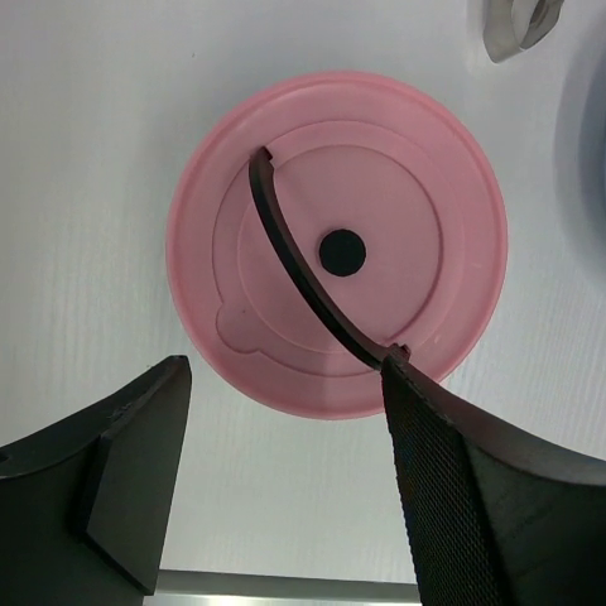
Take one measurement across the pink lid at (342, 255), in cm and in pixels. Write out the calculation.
Real size ≈ 9.8 cm
Edges: (258, 94), (388, 343)
Size in the image = √((388 - 258)² + (343 - 94)²) = 281 px
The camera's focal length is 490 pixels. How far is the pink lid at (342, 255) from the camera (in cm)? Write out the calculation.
Depth = focal length × real size / size in the image = 490 × 9.8 / 281 = 17.1 cm
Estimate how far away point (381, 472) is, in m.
0.270
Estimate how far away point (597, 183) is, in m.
0.246
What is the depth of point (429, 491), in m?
0.100
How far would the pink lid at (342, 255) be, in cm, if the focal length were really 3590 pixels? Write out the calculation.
Depth = focal length × real size / size in the image = 3590 × 9.8 / 281 = 125.2 cm
